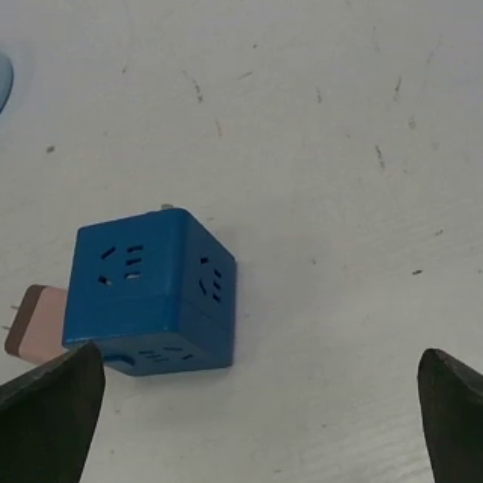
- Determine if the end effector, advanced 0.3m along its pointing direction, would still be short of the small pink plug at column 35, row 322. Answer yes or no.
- No.
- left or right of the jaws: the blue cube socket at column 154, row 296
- Left.
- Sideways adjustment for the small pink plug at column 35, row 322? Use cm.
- Left by 12.5cm.
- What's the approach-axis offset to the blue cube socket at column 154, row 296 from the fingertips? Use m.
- Roughly 0.075m.
